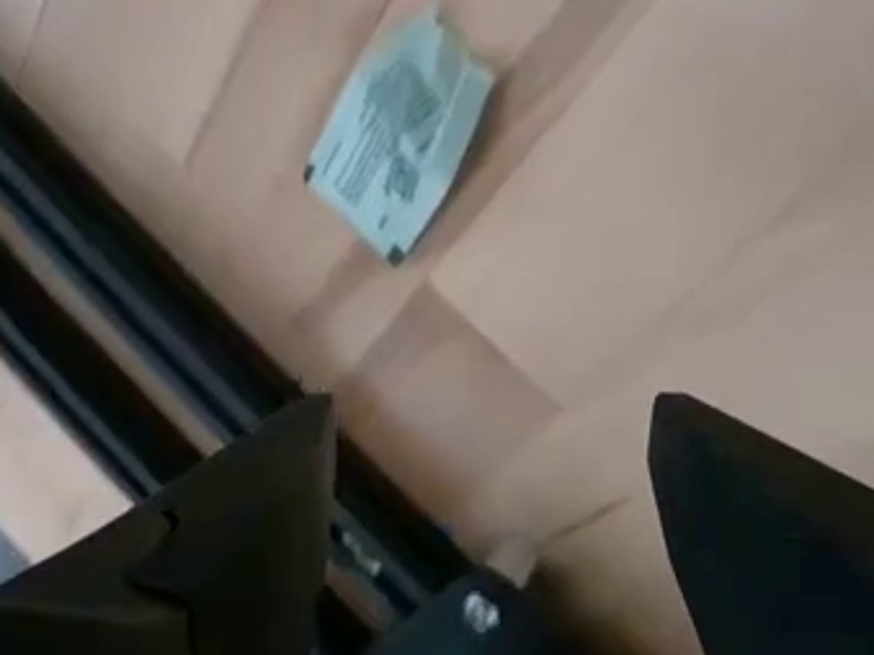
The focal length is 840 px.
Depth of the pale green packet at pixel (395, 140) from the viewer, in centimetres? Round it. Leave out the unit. 19
